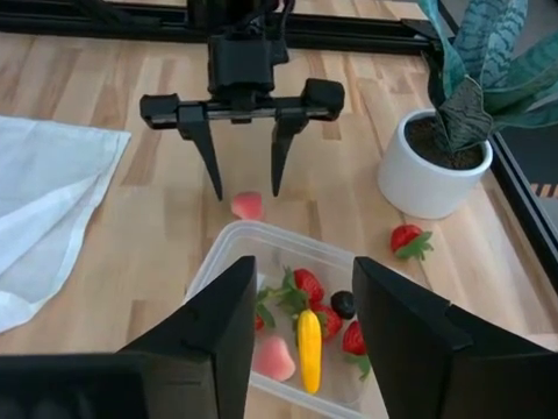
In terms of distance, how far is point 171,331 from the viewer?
6.3cm

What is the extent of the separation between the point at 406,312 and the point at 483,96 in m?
0.288

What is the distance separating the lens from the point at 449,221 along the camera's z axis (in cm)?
41.8

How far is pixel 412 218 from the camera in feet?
1.363

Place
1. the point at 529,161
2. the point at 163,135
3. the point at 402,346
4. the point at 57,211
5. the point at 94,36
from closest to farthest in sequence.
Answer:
the point at 402,346 → the point at 57,211 → the point at 163,135 → the point at 94,36 → the point at 529,161

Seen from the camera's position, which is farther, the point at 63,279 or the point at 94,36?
the point at 94,36

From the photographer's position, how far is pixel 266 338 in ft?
1.025

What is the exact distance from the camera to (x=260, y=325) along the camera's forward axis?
0.311 meters

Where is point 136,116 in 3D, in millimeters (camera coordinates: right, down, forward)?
(-176, -114, 465)

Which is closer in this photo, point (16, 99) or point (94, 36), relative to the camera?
point (16, 99)

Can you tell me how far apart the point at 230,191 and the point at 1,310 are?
0.226 m

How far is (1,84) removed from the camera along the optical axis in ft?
1.560

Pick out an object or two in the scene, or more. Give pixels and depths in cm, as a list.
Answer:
- dark berry (342, 304): 32.3 cm
- tub (287, 333): 31.9 cm

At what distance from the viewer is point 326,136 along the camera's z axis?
0.480 m

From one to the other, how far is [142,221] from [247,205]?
4.15 inches

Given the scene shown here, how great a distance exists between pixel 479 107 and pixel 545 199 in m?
1.823

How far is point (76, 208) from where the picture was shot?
369 mm

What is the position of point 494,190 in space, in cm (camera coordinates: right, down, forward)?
(25.9, -2.3, 45.3)
